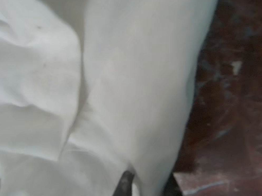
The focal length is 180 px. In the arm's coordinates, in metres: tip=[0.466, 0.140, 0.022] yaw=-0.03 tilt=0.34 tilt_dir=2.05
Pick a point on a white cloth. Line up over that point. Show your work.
White cloth: at (7, 55)
Spot straight below the gripper: (143, 178)
Error right in the picture ≈ -0.068 m
Error up in the picture ≈ 0.061 m
Picture right, in the arm's axes = (cos(yaw), sin(yaw)) = (cos(-0.03), sin(-0.03)) = (1.000, -0.030)
Picture up, in the arm's axes = (-sin(yaw), cos(yaw)) = (0.030, 1.000)
Move = error right · picture right + error up · picture up = -0.068 · (1.000, -0.030) + 0.061 · (0.030, 1.000) = (-0.066, 0.063) m
Target = tip + move = (0.466, 0.140) + (-0.066, 0.063) = (0.400, 0.203) m
Length of the move = √((-0.066)² + 0.063²) = 0.091 m
Lined up before the move (within 0.02 m)? 0.091 ≥ 0.02, so no
